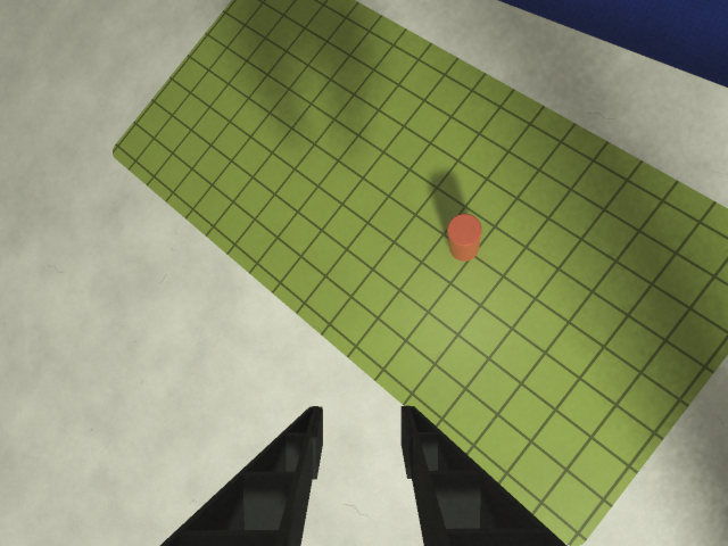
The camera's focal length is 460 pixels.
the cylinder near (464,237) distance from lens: 32 centimeters
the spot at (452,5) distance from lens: 42 centimeters
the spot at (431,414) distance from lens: 35 centimeters
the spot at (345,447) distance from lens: 36 centimeters
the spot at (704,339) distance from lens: 32 centimeters
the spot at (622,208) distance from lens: 35 centimeters
